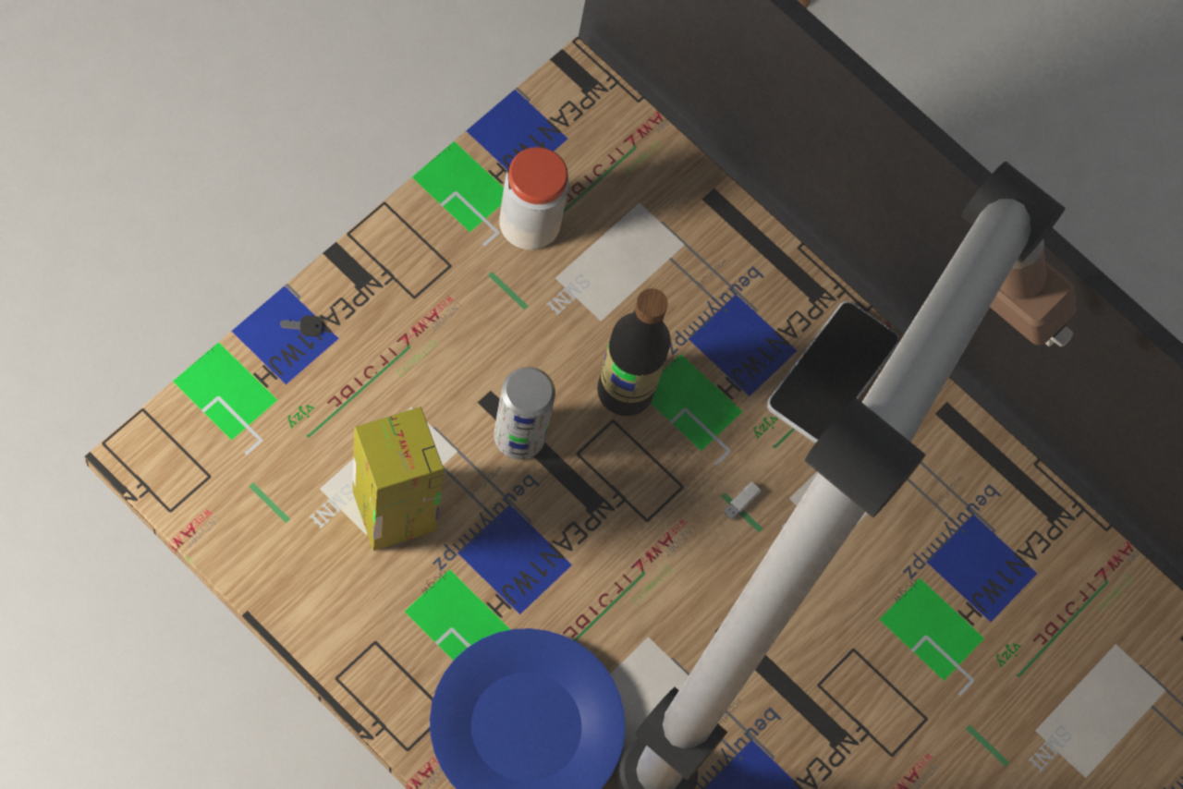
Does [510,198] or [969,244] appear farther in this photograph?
[510,198]

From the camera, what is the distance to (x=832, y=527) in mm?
1820

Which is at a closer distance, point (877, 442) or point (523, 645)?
point (877, 442)

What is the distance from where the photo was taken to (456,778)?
7.912 ft

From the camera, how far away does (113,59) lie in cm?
355.5

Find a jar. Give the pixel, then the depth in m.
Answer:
(533, 198), 2.526 m

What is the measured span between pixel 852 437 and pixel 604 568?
0.811 metres

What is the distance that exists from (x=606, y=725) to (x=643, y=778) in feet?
0.268

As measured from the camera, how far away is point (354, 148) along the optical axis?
11.623 ft

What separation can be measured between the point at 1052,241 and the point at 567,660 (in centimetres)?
62.9

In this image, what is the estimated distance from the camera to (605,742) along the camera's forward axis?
244.3cm

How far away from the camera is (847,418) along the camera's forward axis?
1747 mm

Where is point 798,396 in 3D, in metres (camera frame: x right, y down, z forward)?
(0.217, 0.002, 2.602)

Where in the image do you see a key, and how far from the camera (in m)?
(305,325), 2.581 m

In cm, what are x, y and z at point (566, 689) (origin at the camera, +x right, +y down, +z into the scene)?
(-2.5, 29.4, 246.7)

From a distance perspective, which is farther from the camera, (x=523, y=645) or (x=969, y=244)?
(x=523, y=645)

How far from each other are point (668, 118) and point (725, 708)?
83.2 centimetres

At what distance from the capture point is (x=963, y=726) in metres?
2.499

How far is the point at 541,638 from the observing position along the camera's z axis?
8.107 feet
